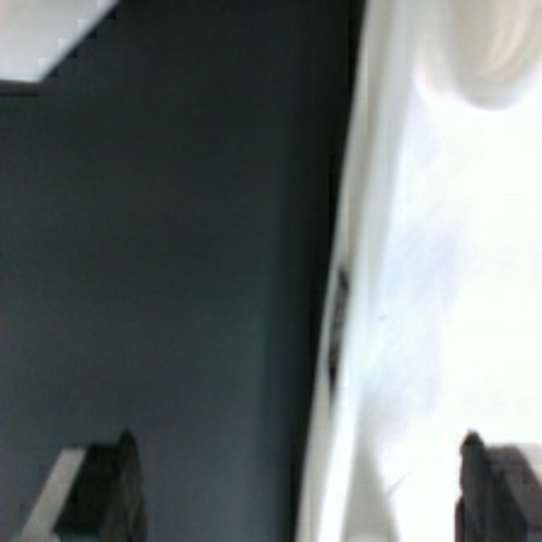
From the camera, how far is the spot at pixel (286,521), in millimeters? Estimated at 136 millimeters.
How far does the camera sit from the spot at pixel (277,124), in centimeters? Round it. The spot at pixel (277,124) sits about 12 centimeters away.
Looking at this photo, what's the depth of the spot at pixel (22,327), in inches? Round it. It's about 5 inches away.
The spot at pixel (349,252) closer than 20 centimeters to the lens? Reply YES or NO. YES
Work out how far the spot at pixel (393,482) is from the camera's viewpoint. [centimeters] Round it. 14 centimeters.
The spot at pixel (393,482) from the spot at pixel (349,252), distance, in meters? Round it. approx 0.05 meters
